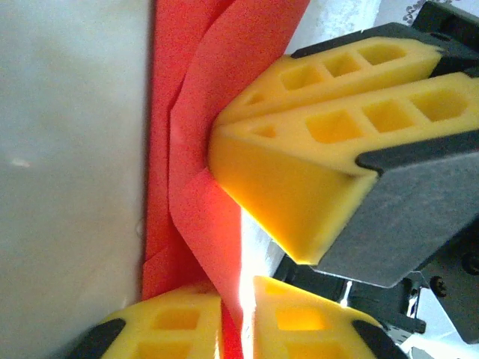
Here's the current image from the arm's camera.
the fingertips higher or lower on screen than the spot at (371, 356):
Higher.
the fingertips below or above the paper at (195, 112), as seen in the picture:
Below.
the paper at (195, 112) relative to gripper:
Left 1.0 cm, then up 5.6 cm, then back 0.1 cm.
